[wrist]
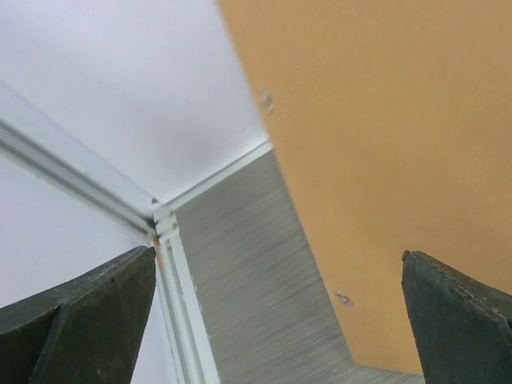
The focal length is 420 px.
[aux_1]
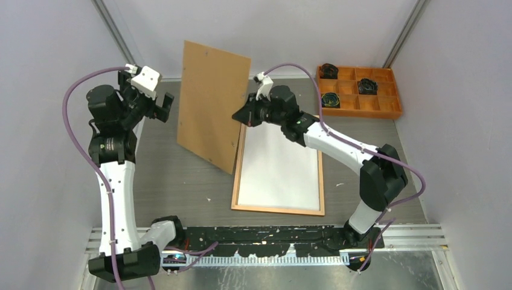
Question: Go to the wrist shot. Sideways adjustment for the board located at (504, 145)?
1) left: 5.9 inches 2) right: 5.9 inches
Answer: 2) right: 5.9 inches

